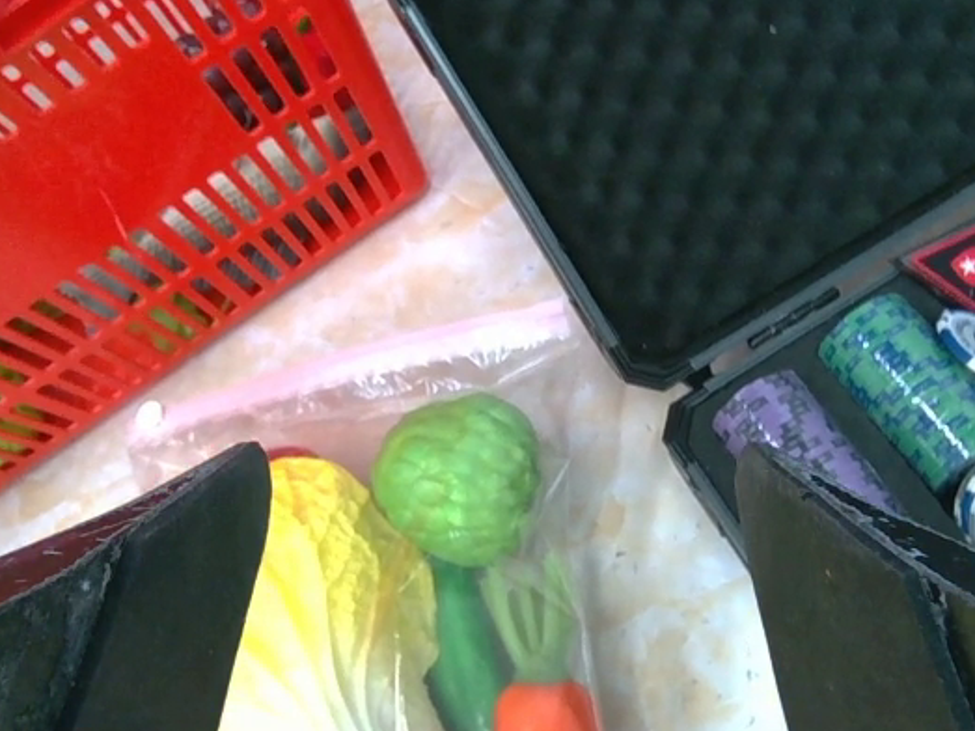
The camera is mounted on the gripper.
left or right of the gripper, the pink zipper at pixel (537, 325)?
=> right
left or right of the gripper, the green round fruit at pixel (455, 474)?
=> left
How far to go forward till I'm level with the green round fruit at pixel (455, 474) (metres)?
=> 0.084
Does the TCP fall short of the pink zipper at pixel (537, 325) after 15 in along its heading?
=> no
